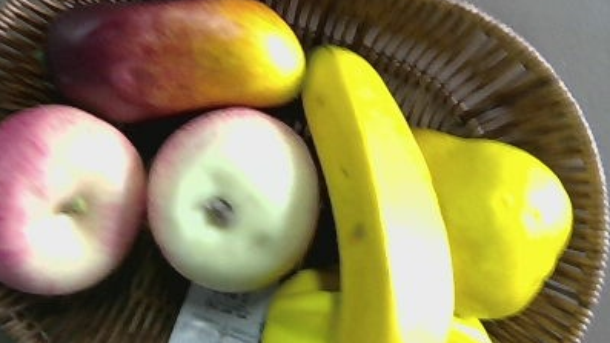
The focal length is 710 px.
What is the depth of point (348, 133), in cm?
29.5
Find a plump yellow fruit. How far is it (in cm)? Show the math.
Pixel: (506, 203)
Edge pixels: (485, 138), (524, 306)
Span in the image = sqrt((524 - 485)**2 + (306 - 138)**2) = 172 px
Actual span ~ 7.1 cm
Depth = focal length * actual span / span in the image = 710 * 7.1 / 172 = 29.3 cm
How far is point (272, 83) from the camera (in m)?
0.32
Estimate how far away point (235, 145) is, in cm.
30.1
